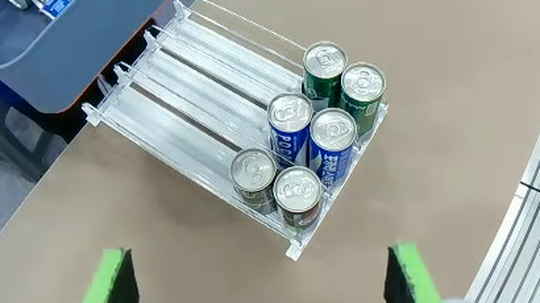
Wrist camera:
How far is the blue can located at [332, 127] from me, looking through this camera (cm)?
Estimated at 51.6 cm.
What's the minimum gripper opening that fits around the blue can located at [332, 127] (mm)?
Approximately 46 mm.
